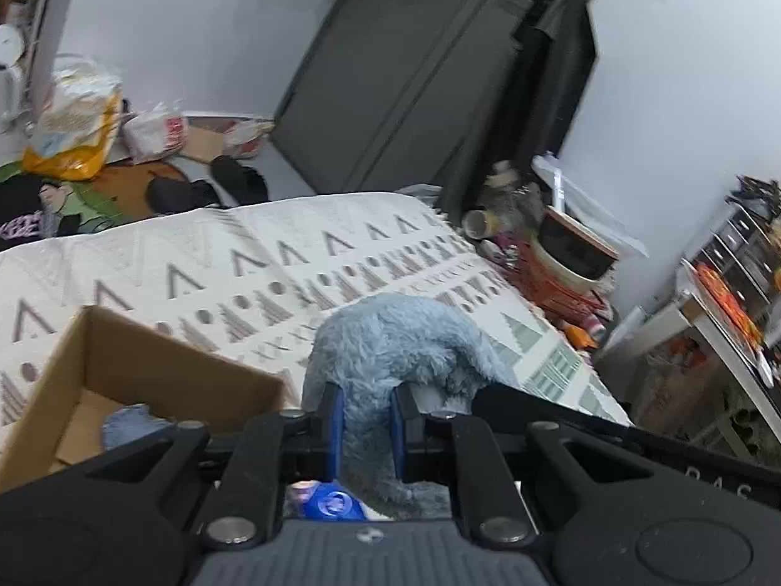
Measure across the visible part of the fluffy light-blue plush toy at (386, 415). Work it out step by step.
Real span ~ 7.0 cm
Opposite edges: (349, 489), (443, 304)
Span in pixels = sqrt((443 - 349)**2 + (489 - 304)**2) = 208 px
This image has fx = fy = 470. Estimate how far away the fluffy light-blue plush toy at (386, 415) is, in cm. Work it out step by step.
Distance = focal length * real span / span in pixels = 470 * 7.0 / 208 = 15.8 cm
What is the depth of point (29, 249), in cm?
36.1
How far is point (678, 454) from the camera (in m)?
0.094
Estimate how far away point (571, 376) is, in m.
0.674
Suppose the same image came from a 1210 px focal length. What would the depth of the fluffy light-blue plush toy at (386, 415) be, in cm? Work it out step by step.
Distance = focal length * real span / span in pixels = 1210 * 7.0 / 208 = 40.7 cm
